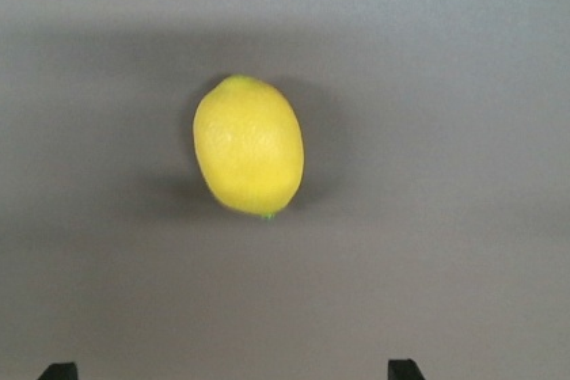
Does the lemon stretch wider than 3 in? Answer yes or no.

no

